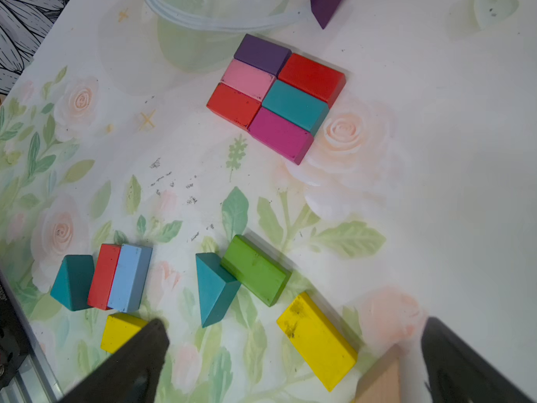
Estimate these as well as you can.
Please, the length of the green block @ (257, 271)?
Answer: 6.0 centimeters
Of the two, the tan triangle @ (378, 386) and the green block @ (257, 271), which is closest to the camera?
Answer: The tan triangle
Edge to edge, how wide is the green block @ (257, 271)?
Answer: 3.1 centimeters
